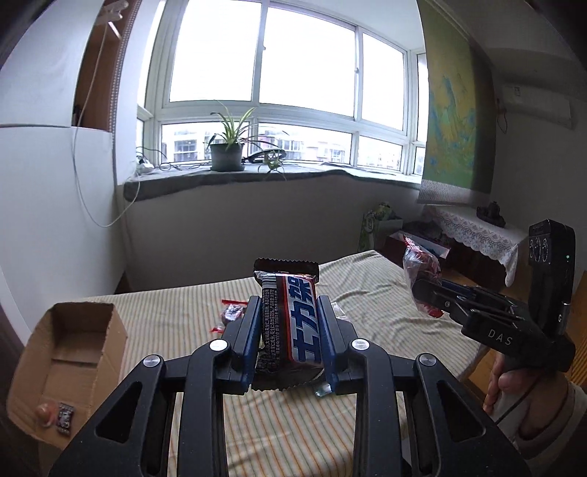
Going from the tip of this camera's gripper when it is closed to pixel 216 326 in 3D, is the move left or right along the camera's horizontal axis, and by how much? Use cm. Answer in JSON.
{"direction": "left", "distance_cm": 12.1}

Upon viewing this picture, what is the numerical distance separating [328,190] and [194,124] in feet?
3.392

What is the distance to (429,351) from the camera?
290 mm

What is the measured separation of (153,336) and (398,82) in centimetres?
256.1

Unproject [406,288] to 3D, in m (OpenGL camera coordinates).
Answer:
(0.266, -0.102, -0.460)

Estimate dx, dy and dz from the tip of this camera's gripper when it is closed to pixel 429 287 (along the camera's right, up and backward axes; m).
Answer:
(0.108, 0.002, -0.017)

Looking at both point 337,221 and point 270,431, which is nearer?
point 270,431

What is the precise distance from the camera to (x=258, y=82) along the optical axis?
50.02 inches

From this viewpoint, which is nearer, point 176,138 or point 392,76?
point 176,138

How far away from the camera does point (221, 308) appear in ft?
1.269

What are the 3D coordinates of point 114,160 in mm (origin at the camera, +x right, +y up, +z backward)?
(-615, 293, -577)

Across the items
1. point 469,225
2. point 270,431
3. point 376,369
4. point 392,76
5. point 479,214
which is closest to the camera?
point 376,369

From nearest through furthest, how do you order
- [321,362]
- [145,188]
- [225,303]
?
1. [321,362]
2. [225,303]
3. [145,188]

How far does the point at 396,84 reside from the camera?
5.323 ft

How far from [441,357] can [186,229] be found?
32.88 inches

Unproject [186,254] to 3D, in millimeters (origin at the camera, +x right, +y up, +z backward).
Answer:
(-393, -39, -802)

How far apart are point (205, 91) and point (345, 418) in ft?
5.570

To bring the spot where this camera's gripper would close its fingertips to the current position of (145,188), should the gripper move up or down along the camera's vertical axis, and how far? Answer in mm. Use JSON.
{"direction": "up", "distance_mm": 230}

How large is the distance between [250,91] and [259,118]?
0.730 ft

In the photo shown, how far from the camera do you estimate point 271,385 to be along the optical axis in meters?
0.090

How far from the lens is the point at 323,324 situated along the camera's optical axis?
91 millimetres

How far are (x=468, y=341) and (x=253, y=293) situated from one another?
433mm

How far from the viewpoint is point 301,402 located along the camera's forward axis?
226 millimetres

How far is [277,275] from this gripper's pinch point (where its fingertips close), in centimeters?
2.0

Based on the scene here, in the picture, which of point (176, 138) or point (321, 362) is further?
point (176, 138)

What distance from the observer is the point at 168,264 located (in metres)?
0.788

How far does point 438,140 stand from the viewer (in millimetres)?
1044
